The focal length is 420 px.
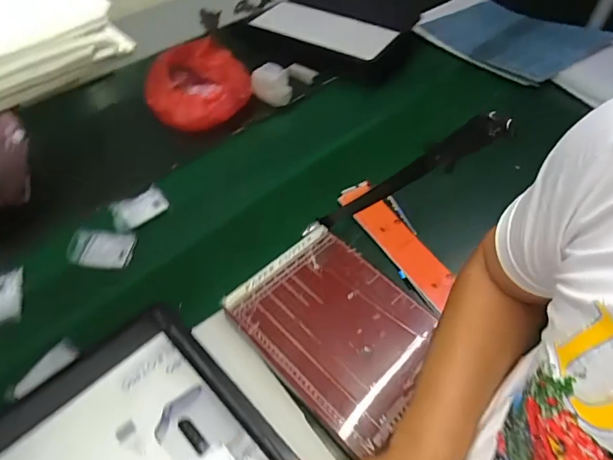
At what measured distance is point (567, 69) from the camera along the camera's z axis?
3.772ft

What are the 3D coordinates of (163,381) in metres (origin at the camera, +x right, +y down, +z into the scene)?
(-0.228, 0.241, 0.668)

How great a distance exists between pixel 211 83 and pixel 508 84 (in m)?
0.815

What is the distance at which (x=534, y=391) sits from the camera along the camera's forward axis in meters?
0.274

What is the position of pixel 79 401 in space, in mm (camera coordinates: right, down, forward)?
(-351, 264, 647)

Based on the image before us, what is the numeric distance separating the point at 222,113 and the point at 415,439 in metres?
0.901

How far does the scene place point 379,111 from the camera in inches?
44.23

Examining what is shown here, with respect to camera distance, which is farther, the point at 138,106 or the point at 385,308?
the point at 138,106

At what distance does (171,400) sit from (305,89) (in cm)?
90.6

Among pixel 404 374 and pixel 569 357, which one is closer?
pixel 569 357

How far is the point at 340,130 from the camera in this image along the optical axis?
1.123 m

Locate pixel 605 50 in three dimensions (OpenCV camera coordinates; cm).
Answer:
(83.2, -49.9, 116.8)

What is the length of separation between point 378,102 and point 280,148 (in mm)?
288

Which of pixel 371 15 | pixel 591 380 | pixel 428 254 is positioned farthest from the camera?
pixel 371 15

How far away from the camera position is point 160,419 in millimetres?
635

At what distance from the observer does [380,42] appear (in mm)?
1436

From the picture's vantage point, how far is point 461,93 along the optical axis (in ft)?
3.791

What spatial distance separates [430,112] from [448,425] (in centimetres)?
91.6

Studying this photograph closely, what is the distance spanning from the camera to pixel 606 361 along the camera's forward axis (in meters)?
0.219

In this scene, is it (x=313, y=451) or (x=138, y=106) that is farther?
(x=138, y=106)

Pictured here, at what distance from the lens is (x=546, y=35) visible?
1286 mm

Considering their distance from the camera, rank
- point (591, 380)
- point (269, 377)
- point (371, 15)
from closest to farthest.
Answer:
point (591, 380)
point (269, 377)
point (371, 15)

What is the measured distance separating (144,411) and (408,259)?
54.1 cm
